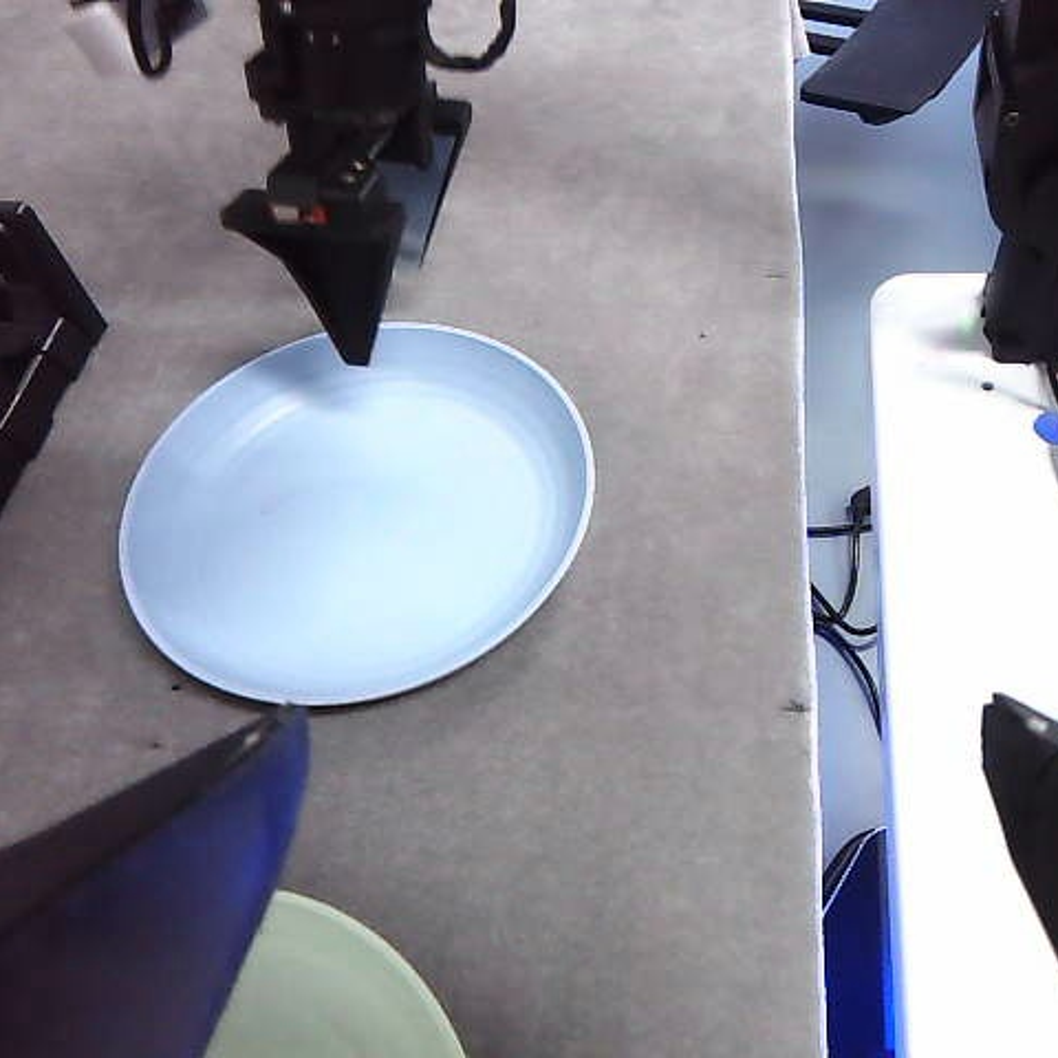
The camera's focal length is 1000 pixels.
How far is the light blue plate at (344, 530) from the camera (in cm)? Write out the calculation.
Real span ~ 20.1 cm
Edge pixels: (120, 553), (594, 477)
Span in pixels = sqrt((594 - 120)**2 + (553 - 477)**2) = 480 px
Distance from the camera = focal length * real span / span in pixels = 1000 * 20.1 / 480 = 41.9 cm
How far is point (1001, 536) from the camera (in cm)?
44.0
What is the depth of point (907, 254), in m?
1.670
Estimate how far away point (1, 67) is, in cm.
67.9
